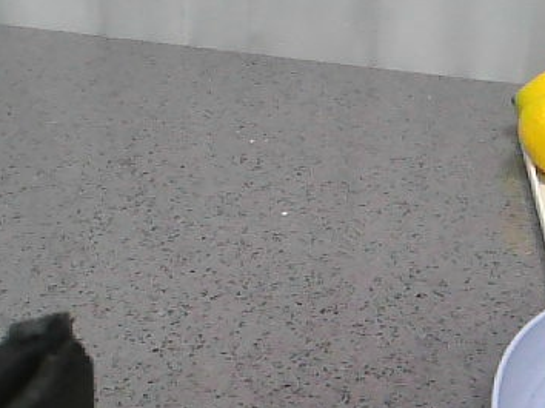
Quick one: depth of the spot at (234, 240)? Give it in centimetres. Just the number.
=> 45.9
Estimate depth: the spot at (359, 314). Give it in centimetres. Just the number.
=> 40.1
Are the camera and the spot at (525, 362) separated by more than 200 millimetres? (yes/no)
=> Yes
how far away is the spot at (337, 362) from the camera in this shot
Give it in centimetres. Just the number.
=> 37.0
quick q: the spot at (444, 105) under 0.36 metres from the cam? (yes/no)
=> No
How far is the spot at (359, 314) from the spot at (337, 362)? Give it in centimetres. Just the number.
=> 3.9
